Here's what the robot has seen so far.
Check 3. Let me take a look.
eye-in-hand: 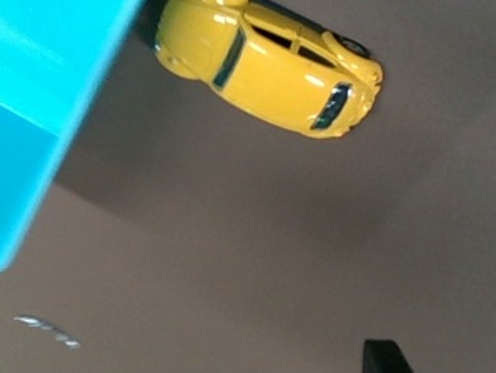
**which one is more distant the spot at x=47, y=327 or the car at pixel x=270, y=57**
The spot at x=47, y=327.

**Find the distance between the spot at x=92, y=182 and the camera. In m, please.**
Approximately 0.358 m.

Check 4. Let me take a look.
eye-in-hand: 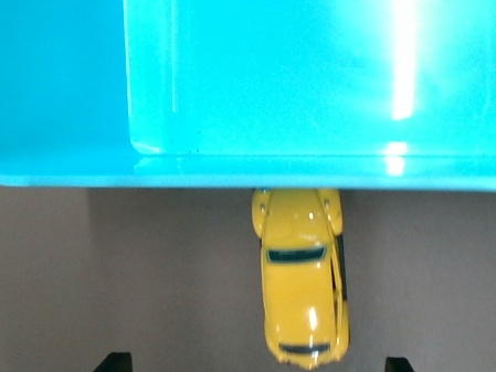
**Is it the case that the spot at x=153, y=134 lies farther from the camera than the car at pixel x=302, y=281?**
Yes.

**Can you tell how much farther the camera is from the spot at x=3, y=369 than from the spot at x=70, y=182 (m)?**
Approximately 0.124 m.

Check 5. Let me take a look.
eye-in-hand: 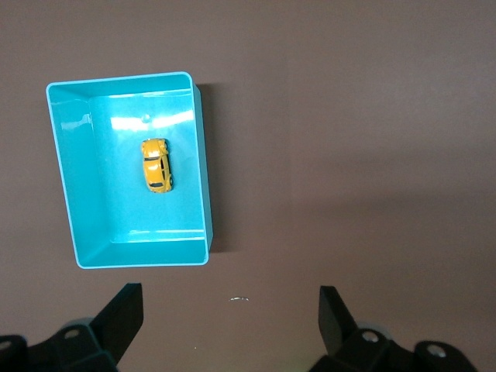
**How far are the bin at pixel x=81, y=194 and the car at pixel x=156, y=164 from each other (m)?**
Approximately 0.148 m.

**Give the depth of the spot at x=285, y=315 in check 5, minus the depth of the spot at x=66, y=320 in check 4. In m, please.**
0.367 m.

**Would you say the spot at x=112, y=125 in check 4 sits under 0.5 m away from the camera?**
Yes.

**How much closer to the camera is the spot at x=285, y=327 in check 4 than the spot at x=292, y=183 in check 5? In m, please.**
0.373 m.

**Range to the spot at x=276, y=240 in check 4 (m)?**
Approximately 0.218 m.

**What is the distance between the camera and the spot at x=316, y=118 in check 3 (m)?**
Approximately 0.290 m.

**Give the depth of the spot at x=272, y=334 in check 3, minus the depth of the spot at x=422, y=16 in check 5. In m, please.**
-0.120 m.

